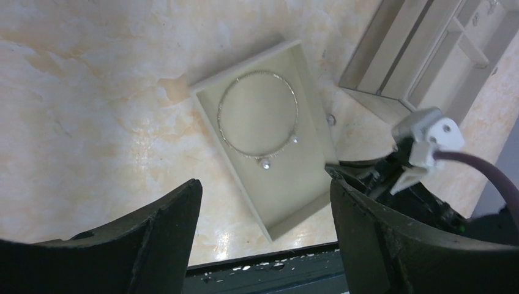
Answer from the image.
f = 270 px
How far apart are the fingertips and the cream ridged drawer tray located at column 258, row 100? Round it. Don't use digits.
seven inches
